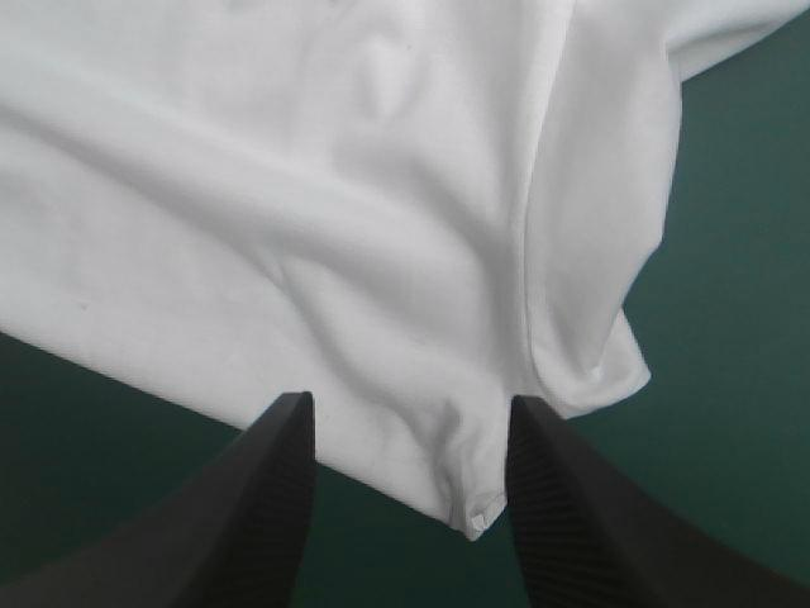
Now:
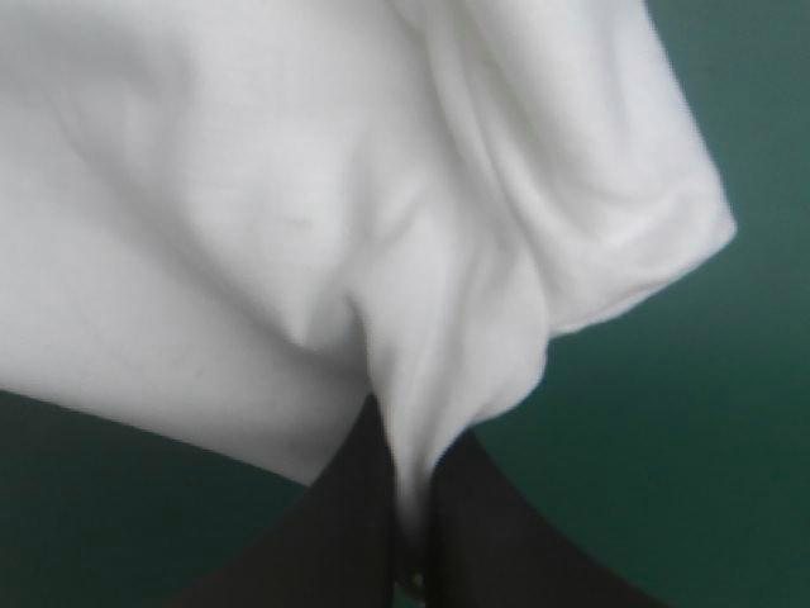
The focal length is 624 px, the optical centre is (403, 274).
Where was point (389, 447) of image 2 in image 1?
on the gripper
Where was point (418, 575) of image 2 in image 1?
on the gripper
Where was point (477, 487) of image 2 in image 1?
on the gripper
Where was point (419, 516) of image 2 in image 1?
on the gripper
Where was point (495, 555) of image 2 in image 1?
on the gripper
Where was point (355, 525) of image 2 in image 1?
on the gripper
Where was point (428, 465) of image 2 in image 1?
on the gripper
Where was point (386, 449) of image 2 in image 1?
on the gripper
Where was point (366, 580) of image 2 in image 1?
on the gripper
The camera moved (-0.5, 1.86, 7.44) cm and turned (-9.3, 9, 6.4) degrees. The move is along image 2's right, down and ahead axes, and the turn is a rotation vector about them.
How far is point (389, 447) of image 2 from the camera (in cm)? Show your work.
In image 1: it moves with the camera, so can't triangulate
Depth by eye ≈ 9.6 cm
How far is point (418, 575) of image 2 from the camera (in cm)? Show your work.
In image 1: it moves with the camera, so can't triangulate
Depth by eye ≈ 10.4 cm
